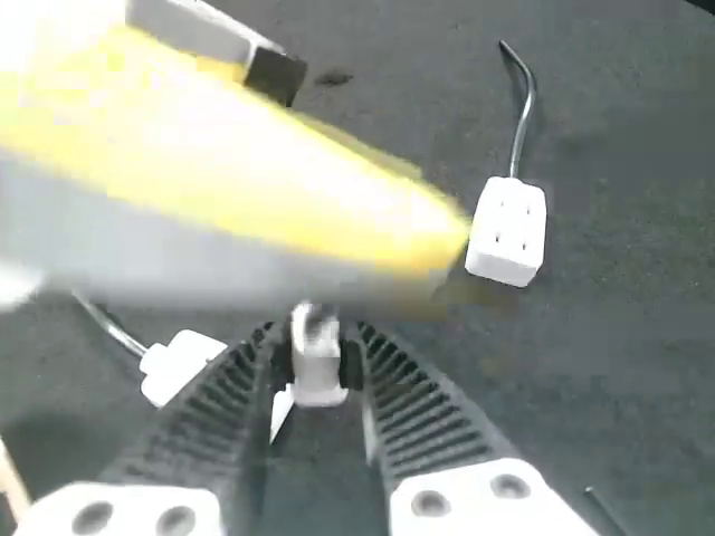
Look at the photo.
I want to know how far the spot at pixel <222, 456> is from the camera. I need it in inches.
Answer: 3 in.
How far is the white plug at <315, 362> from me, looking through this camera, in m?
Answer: The camera is 0.12 m from the white plug at <315, 362>.
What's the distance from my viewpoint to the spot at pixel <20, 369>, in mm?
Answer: The camera is 200 mm from the spot at pixel <20, 369>.
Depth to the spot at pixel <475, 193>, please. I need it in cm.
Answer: About 26 cm.
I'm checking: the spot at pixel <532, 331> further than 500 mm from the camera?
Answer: no
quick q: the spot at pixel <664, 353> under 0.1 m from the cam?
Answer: no
